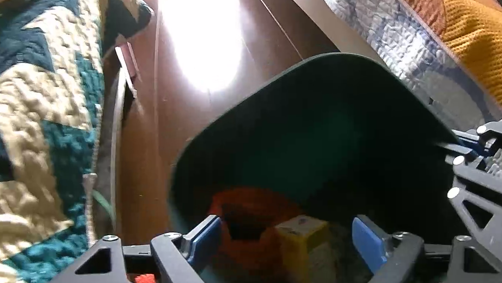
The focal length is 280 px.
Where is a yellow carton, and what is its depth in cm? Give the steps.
Location: (308, 259)
Edges: (282, 261), (332, 252)
Size in the image = √((332 - 282)² + (261 - 252)²) = 51 px
Real size ≈ 5.4 cm
Depth = focal length · real size / size in the image = 280 · 5.4 / 51 = 29.6 cm
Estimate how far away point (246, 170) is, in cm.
27.3
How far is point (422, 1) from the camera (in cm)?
29.3
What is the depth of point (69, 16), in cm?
25.1
